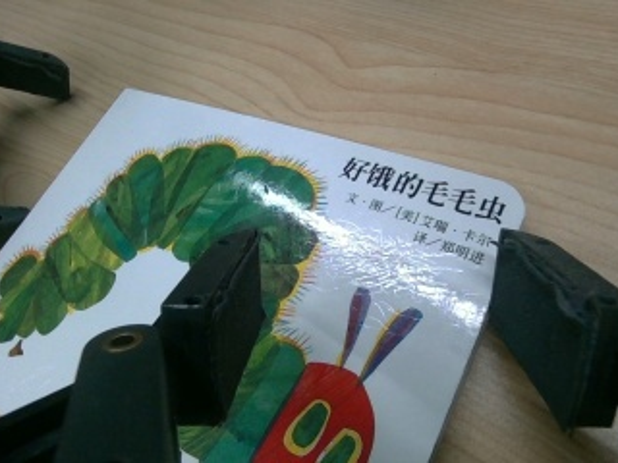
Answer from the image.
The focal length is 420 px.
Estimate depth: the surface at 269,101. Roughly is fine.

18 cm.

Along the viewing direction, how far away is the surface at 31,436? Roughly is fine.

6 cm.

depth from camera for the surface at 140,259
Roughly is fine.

15 cm.

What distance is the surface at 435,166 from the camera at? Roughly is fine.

13 cm.

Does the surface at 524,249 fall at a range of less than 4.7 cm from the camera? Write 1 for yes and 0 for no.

0

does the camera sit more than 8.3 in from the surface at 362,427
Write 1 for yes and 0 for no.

0

